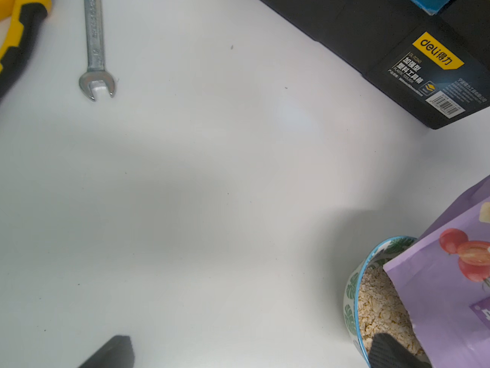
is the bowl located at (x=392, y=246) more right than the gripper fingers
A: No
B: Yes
B
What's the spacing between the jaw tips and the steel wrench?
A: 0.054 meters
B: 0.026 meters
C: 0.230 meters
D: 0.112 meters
C
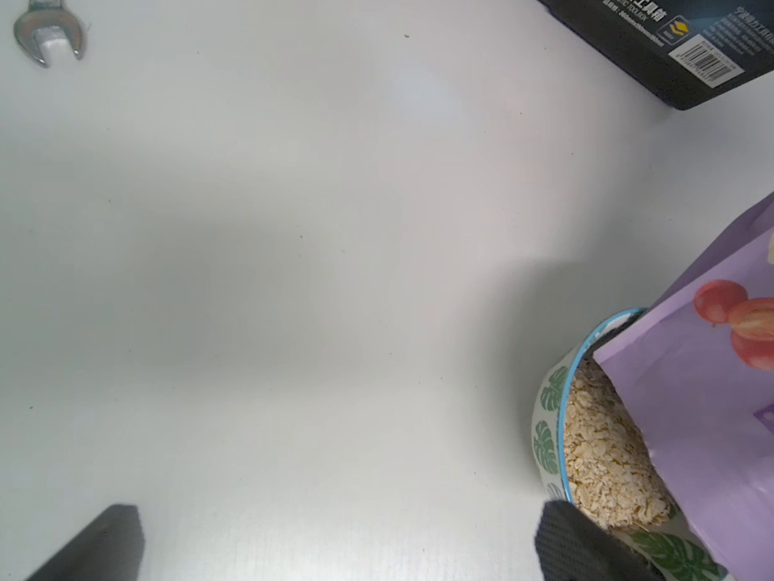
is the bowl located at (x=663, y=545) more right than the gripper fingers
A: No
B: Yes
B
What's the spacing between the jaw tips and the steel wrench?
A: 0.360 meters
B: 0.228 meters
B
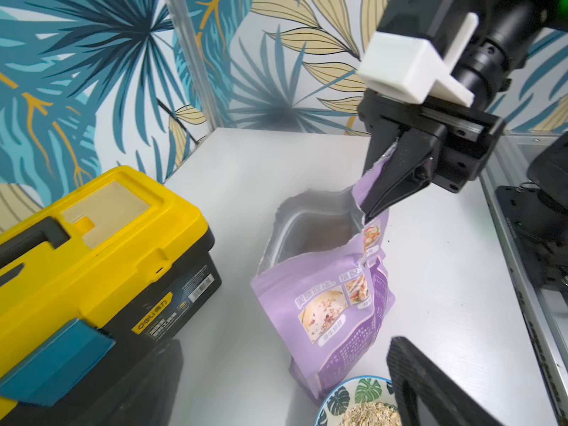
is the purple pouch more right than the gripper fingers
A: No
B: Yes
B
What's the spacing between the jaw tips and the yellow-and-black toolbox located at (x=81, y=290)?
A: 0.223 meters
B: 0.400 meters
A
